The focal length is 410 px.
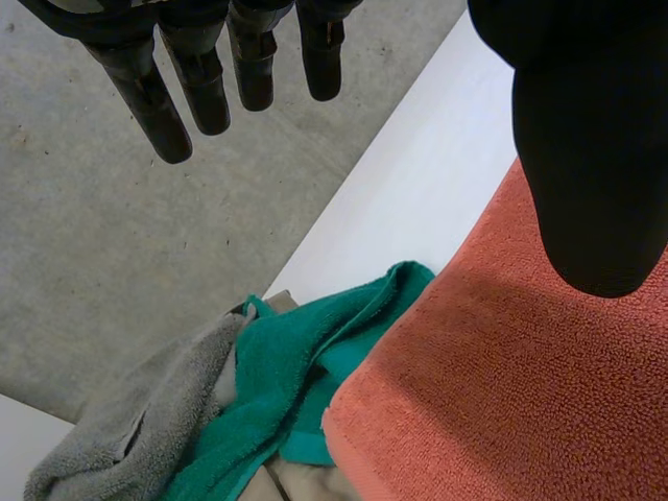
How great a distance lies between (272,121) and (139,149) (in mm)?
206

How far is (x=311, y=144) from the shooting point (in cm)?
68.5

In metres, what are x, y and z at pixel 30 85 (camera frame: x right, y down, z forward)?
(-0.411, -0.228, 0.548)

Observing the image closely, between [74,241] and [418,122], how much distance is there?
523mm

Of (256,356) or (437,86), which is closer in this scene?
(256,356)

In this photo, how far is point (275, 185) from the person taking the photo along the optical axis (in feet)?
2.214

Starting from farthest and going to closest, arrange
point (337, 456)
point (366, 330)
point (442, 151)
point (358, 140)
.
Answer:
point (358, 140), point (442, 151), point (366, 330), point (337, 456)

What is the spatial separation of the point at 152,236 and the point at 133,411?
0.329 m

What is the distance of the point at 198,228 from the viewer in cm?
64.5

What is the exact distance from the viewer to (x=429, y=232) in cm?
36.8

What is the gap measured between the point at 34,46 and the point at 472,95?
572 mm

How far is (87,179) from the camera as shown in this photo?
1.921ft

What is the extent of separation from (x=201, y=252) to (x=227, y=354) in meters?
0.313

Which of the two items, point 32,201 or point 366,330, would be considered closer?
point 366,330

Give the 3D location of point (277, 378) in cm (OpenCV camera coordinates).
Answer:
(-4.6, 9.8, 32.3)

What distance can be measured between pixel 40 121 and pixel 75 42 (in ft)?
0.392

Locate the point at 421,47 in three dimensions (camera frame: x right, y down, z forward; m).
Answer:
(0.153, -0.367, 0.723)

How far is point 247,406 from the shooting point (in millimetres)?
328

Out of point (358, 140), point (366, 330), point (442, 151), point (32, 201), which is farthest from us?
point (358, 140)

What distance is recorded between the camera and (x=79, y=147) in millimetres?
577

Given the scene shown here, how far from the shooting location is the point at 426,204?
0.405 metres

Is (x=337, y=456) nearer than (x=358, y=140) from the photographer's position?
Yes

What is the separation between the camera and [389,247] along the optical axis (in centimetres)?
41.2
